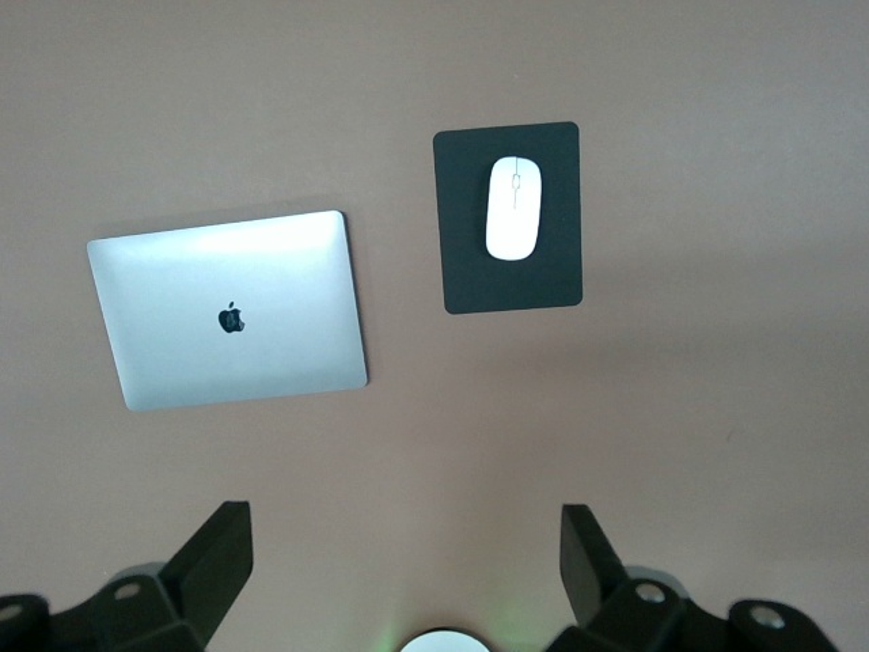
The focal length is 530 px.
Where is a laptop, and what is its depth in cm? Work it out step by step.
Location: (222, 313)
Edge pixels: (108, 328), (354, 298)
Size in the image = sqrt((354 - 108)**2 + (328 - 298)**2) = 248 px
Real size ~ 30.5 cm
Distance from the camera = focal length * real size / size in the image = 530 * 30.5 / 248 = 65.2 cm
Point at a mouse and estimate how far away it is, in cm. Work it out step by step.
Location: (513, 182)
Edge pixels: (510, 260), (516, 157)
Size in the image = sqrt((516 - 510)**2 + (260 - 157)**2) = 103 px
Real size ~ 11.2 cm
Distance from the camera = focal length * real size / size in the image = 530 * 11.2 / 103 = 57.6 cm
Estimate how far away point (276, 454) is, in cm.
67.3
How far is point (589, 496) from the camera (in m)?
0.684
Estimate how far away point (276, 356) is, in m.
0.638
